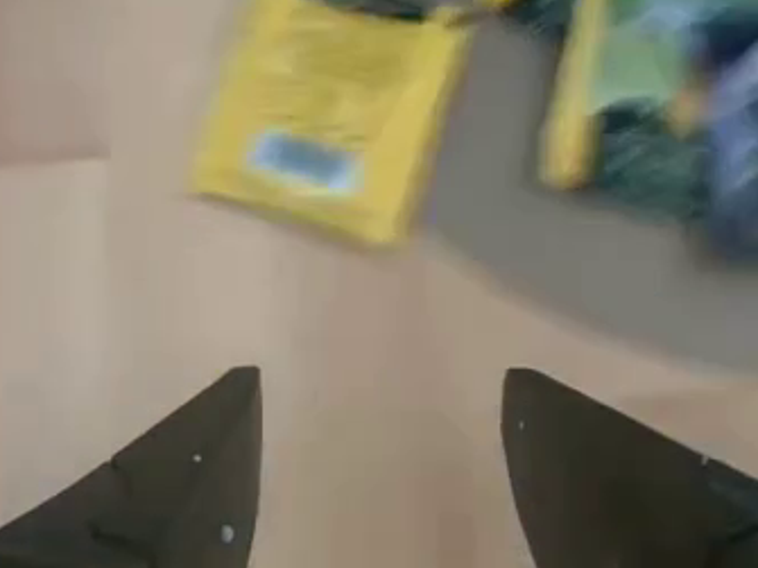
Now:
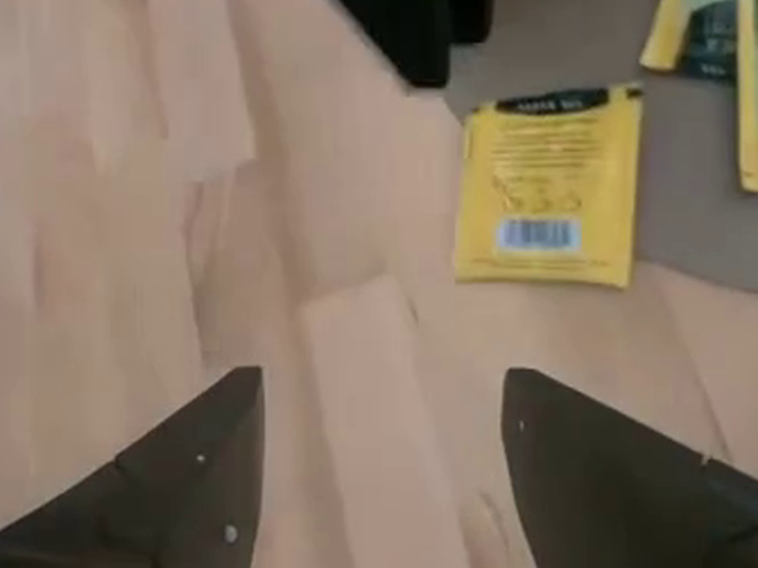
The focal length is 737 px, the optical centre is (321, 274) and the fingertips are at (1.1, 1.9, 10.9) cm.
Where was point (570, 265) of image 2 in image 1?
[331, 209]
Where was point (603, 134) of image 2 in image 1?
[408, 60]
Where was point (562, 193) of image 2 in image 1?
[345, 118]
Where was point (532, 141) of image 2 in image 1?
[327, 41]
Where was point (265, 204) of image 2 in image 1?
out of view
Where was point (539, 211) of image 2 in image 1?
[312, 132]
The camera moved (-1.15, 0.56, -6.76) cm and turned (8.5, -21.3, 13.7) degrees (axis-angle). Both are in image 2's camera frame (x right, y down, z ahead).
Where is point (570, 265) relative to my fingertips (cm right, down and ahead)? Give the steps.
Match in image 1: (331, 209)
Lens distortion: small
With the camera's turn undone = (331, 209) rotated by (-8.5, 21.3, -13.7) degrees = (613, 283)
Parallax in x = 613 - 570 = 43 px
Pixels from centre = 613 - 321 = 292 px
Depth = (focal length · move right - pixels from centre · move ahead) / parallax = (737 · (-1.15) - 292 · (-6.76)) / 43 = (-847.55 - (-1973.92)) / 43 = 1126.37 / 43 = 26.2 cm
Right of the camera = (x - centre x) · depth / focal length = (570 - 321) · 26.2 / 737 = 8.9 cm
Down from the camera = (y - centre y) · depth / focal length = (265 - 274) · 26.2 / 737 = -0.3 cm
Offset = (right, down, depth) - fingertips = (8.9, -0.3, 26.2) - (1.1, 1.9, 10.9) = (7.8, -2.2, 15.3) cm
Between the fingers? no
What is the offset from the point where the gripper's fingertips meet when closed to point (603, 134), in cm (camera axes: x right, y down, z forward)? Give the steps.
Match in image 1: (408, 60)
Lens distortion: small
With the camera's turn undone = (408, 60) rotated by (-8.5, 21.3, -13.7) degrees = (655, 108)
Parallax in x = 655 - 603 = 52 px
Pixels from centre = 655 - 321 = 334 px
Depth = (focal length · move right - pixels from centre · move ahead) / parallax = (737 · (-1.15) - 334 · (-6.76)) / 52 = (-847.55 - (-2257.84)) / 52 = 1410.29 / 52 = 27.1 cm
Right of the camera = (x - centre x) · depth / focal length = (603 - 321) · 27.1 / 737 = 10.4 cm
Down from the camera = (y - centre y) · depth / focal length = (134 - 274) · 27.1 / 737 = -5.1 cm
Offset = (right, down, depth) - fingertips = (10.4, -5.1, 27.1) - (1.1, 1.9, 10.9) = (9.3, -7.0, 16.2) cm
Between the fingers? no
